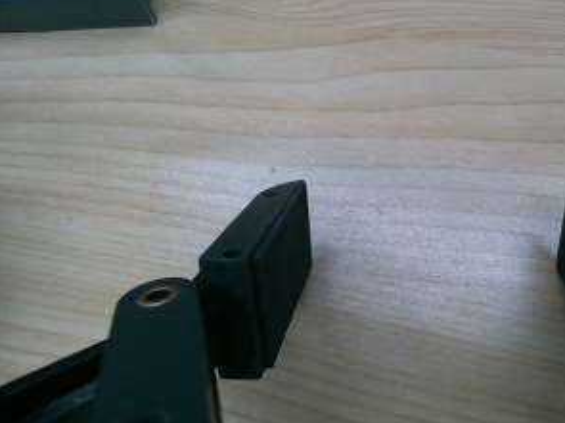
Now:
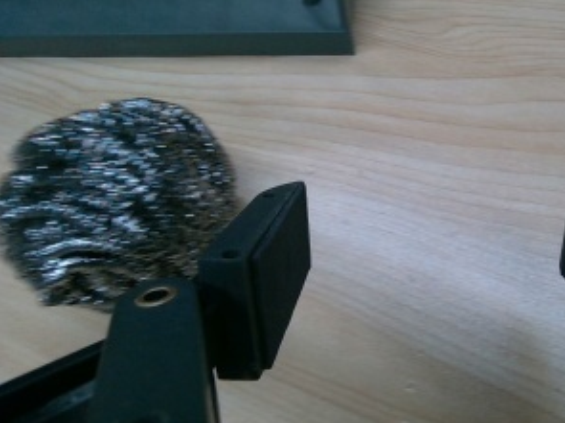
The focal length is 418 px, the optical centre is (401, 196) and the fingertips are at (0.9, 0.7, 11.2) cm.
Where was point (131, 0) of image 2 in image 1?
out of view
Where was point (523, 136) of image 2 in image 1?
[371, 118]
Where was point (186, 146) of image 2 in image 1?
out of view
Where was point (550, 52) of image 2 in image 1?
[404, 8]
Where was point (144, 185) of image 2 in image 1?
out of view
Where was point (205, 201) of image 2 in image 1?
out of view
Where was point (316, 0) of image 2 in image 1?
out of view
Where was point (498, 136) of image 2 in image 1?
[340, 121]
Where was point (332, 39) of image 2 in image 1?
[115, 4]
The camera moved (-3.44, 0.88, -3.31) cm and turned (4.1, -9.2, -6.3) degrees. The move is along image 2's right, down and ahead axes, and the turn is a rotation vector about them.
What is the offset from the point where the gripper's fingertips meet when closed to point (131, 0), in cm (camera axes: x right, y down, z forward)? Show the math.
Match in image 1: out of view, so can't triangulate
Estimated depth ≈ 20.7 cm
Right of the camera ≈ -13.5 cm
Down from the camera ≈ -9.8 cm
Offset = (right, down, depth) − fingertips = (-13.5, -9.8, 20.7) − (0.9, 0.7, 11.2) = (-14.4, -10.5, 9.5) cm
Would closing now pinch that exact spot? no
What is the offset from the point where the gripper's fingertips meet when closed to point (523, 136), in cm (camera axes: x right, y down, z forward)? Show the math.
Match in image 1: (371, 118)
Lens distortion: small
Corrected for the turn = (371, 118) rotated by (-4.1, 9.2, 6.3) degrees = (445, 149)
Parallax in x = 445 − 523 = -78 px
Pixels from centre = 445 − 401 = 44 px
Depth = (focal length × move right − pixels from centre × move ahead) ÷ parallax = (418 × (-3.44) − 44 × (-3.31)) ÷ (-78) = (-1437.92 − (-145.64)) ÷ (-78) = -1292.28 ÷ (-78) = 16.6 cm
Right of the camera = (x − centre x) × depth ÷ focal length = (523 − 401) × 16.6 ÷ 418 = 4.8 cm
Down from the camera = (y − centre y) × depth ÷ focal length = (136 − 196) × 16.6 ÷ 418 = -2.4 cm
Offset = (right, down, depth) − fingertips = (4.8, -2.4, 16.6) − (0.9, 0.7, 11.2) = (3.9, -3.1, 5.4) cm
Would closing now pinch that exact spot? no
